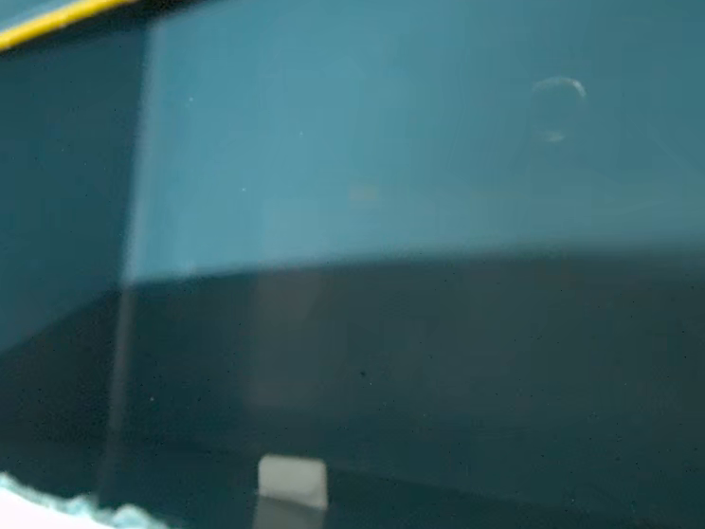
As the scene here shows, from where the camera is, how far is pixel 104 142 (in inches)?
6.26

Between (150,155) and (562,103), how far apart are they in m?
0.107

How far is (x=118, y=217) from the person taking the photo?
0.166m

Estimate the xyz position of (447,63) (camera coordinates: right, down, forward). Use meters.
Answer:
(0.018, -0.035, 0.118)

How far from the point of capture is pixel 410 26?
124 mm

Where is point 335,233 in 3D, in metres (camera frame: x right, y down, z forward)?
(-0.004, -0.006, 0.130)

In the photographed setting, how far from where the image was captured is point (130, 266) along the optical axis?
0.170 metres

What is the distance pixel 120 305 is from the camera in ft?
0.560

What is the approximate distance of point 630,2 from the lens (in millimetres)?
104

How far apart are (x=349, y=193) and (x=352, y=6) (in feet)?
0.125

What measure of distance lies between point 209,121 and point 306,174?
3.6 centimetres

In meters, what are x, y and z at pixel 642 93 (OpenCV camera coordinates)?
(0.046, -0.026, 0.103)

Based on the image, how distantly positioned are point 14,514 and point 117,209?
0.117 meters

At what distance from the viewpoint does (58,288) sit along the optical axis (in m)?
0.155

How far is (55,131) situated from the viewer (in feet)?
0.487

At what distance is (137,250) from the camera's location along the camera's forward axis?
0.169 meters
